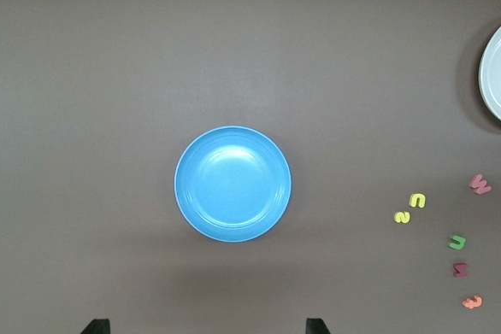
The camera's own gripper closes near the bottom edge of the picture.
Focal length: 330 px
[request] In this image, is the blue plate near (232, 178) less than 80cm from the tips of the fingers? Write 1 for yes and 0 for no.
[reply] 1
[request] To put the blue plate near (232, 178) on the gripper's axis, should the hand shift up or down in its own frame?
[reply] up
